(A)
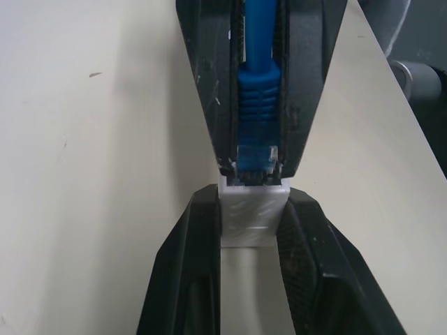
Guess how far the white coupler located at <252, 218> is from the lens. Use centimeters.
8.4 centimetres
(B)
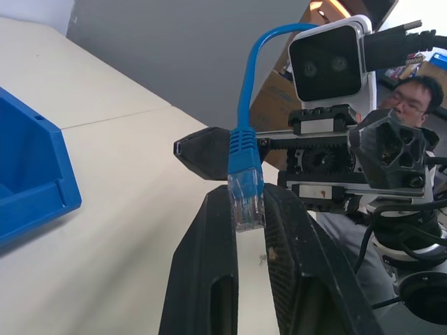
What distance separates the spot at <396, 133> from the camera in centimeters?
11.5 centimetres
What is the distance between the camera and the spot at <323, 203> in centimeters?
15.2 centimetres
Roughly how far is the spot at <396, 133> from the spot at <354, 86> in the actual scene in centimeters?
5.7 centimetres
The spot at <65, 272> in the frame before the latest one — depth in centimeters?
10.5 centimetres
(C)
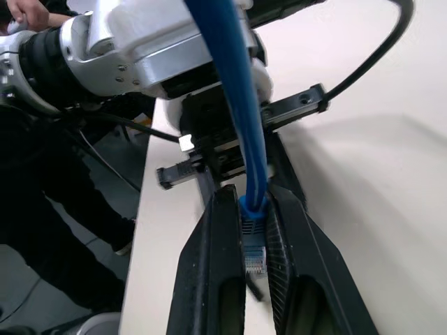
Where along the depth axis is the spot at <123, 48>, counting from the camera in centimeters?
9.5 centimetres
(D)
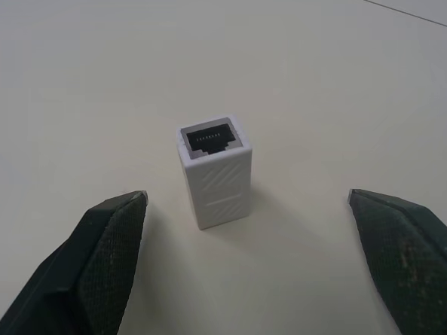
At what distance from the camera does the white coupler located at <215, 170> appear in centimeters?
8.8 centimetres
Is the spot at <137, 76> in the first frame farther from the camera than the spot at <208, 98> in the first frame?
yep
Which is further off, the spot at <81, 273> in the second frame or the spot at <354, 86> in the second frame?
the spot at <81, 273> in the second frame
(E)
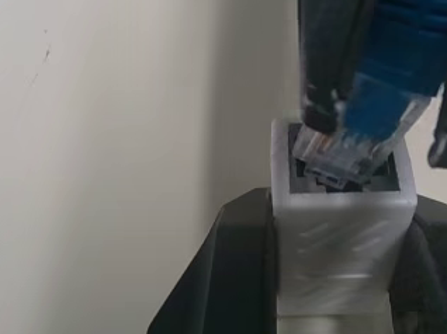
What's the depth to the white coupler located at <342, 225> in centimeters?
8.0 centimetres
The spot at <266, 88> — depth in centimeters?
13.5 centimetres
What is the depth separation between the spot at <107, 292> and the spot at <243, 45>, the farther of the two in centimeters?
3.0 centimetres
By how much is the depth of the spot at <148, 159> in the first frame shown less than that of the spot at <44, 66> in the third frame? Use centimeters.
5.0 centimetres
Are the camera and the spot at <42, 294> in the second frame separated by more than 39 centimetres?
nope
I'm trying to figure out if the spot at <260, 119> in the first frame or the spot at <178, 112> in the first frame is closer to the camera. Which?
the spot at <260, 119> in the first frame
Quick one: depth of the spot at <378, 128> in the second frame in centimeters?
11.1 centimetres
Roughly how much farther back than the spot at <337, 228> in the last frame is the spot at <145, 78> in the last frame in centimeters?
5.8 centimetres
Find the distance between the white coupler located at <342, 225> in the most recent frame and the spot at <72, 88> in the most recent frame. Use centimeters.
8.4 centimetres
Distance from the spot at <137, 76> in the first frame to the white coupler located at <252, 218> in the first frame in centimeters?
12.3 centimetres
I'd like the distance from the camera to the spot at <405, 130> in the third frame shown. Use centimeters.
19.7 centimetres
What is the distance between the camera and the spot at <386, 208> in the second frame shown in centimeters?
24.1 centimetres
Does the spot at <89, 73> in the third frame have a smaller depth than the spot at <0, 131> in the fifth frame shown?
nope
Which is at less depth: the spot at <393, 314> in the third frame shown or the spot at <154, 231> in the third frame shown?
the spot at <393, 314> in the third frame shown
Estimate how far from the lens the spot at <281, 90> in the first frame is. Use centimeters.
6.1 centimetres
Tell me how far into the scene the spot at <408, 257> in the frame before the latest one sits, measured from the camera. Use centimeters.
6.7 centimetres
